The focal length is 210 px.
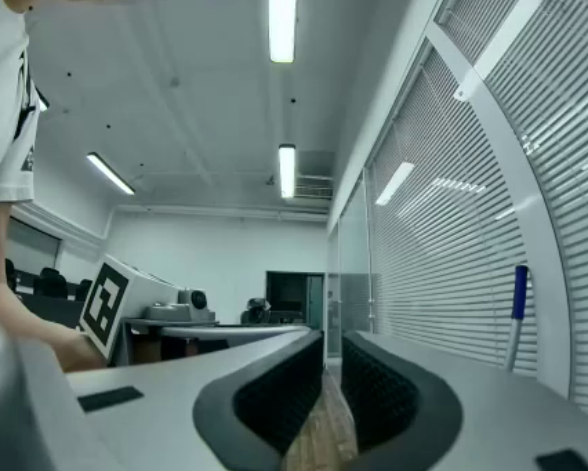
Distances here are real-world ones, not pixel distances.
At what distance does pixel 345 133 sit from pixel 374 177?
1.419m

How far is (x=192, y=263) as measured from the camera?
4290 mm

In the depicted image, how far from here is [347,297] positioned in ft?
7.598

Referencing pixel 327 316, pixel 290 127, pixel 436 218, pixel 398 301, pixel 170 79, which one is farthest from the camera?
pixel 327 316

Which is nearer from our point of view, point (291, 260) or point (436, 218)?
point (436, 218)

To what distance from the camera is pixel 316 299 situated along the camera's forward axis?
4465mm

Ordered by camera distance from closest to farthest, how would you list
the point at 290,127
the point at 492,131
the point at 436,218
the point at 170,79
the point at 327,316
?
the point at 492,131, the point at 436,218, the point at 170,79, the point at 290,127, the point at 327,316

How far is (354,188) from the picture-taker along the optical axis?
2.230 metres

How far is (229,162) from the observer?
150.00 inches

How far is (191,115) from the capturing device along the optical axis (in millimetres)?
2829

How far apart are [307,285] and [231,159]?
3.004m

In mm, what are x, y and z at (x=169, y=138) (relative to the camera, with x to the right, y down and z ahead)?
(-2143, -1588, 3157)

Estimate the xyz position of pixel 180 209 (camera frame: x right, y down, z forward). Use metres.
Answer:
(-2.550, -0.571, 4.469)

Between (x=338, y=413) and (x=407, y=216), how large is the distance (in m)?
2.266

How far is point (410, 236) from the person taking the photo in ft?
3.271

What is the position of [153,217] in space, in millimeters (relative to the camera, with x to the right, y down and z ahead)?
(-3302, -407, 4567)

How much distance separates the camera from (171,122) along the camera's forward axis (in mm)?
2856

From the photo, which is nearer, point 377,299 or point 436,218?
point 436,218

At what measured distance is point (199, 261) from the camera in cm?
430.5

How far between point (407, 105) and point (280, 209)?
3.509m

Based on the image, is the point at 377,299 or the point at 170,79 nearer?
the point at 377,299

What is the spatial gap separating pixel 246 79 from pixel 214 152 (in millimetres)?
1551

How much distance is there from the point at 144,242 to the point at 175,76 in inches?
140.27
